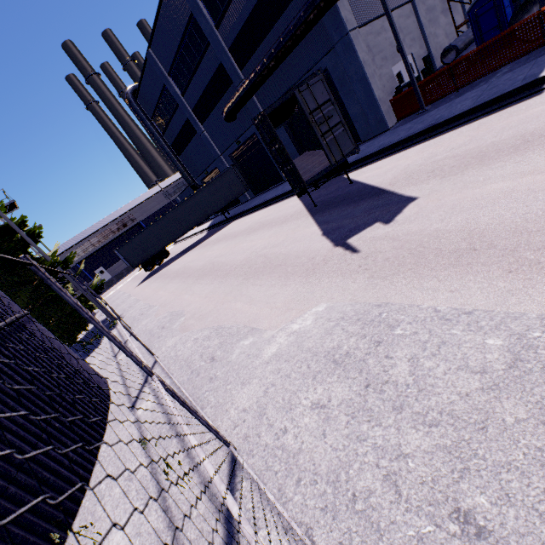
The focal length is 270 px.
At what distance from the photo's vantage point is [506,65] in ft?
37.2

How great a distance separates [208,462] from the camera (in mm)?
1567

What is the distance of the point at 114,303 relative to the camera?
2352 centimetres

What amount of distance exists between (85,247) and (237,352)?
51815 millimetres

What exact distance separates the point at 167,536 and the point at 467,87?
1800cm

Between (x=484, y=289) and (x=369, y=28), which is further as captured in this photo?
(x=369, y=28)

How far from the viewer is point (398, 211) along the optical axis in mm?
6609

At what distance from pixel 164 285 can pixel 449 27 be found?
89.8 feet

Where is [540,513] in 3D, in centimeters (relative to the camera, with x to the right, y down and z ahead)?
(169, 152, 172)

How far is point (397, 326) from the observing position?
11.9 ft

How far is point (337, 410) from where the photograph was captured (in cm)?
311

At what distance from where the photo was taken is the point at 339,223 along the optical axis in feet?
27.1

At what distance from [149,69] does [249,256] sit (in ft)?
83.1

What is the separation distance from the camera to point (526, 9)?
43.9ft

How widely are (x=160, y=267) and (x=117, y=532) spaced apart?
982 inches

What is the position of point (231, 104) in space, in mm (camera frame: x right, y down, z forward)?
(-2991, -12180, 19734)

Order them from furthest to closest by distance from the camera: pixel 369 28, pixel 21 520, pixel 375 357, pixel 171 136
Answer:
1. pixel 171 136
2. pixel 369 28
3. pixel 21 520
4. pixel 375 357

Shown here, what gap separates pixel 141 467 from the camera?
4.25 meters

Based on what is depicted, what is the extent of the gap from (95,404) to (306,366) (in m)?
5.45

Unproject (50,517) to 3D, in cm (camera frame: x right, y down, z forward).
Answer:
(-320, 353, 393)

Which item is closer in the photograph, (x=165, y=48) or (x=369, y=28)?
(x=369, y=28)

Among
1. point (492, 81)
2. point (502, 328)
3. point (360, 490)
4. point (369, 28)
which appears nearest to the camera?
point (360, 490)

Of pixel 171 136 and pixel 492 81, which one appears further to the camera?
pixel 171 136
